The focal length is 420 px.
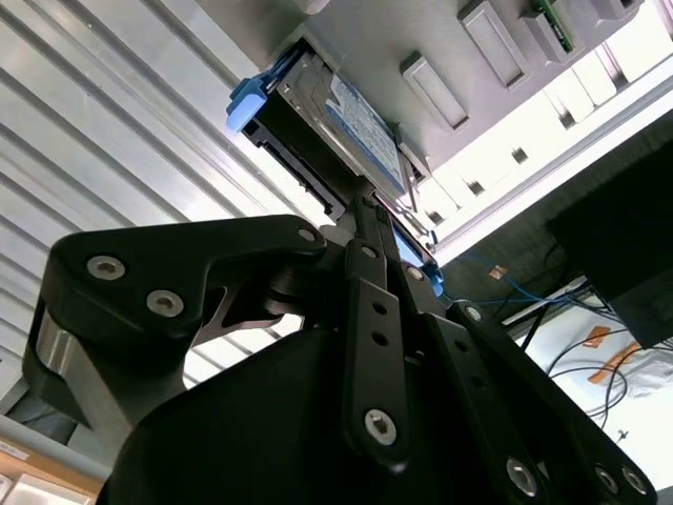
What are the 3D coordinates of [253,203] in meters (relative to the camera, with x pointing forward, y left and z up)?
(0.347, 0.068, 0.039)

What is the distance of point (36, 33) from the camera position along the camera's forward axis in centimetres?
28.4

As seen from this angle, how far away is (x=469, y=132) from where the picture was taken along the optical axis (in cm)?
30.0

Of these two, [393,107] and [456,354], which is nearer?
[456,354]

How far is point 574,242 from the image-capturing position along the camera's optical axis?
1140 mm

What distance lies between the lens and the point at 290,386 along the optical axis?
0.241 feet

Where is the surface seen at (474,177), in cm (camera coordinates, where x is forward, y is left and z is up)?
(32.9, -11.0, 5.8)

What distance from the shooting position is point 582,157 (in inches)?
12.45

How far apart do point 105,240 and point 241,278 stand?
0.031 metres

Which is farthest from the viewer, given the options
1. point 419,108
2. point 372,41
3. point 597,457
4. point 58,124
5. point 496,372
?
point 58,124

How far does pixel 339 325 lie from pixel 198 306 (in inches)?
1.26

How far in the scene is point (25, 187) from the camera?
34.6cm

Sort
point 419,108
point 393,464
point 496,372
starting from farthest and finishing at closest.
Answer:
1. point 419,108
2. point 496,372
3. point 393,464

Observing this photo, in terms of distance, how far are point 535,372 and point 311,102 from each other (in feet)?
0.425

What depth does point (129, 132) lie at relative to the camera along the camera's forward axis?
1.045ft

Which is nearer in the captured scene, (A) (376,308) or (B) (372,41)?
(A) (376,308)

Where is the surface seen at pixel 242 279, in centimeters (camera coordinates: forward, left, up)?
(10.0, 2.2, -0.7)

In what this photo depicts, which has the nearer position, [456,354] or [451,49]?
[456,354]

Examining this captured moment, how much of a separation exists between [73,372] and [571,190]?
1348 mm

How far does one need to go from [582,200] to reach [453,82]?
1.117 m

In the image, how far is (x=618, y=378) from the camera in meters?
1.405

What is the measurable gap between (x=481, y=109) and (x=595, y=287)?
0.911m

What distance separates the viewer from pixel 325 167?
0.166 meters
